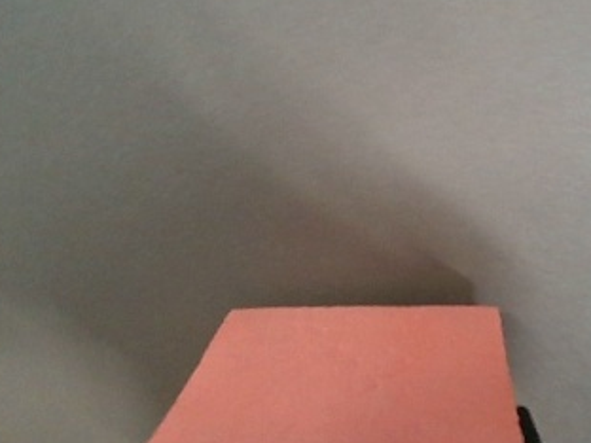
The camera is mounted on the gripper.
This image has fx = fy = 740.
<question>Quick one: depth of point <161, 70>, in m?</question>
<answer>0.172m</answer>
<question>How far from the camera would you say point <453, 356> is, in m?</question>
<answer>0.139m</answer>
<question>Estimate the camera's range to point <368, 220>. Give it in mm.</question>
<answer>172mm</answer>
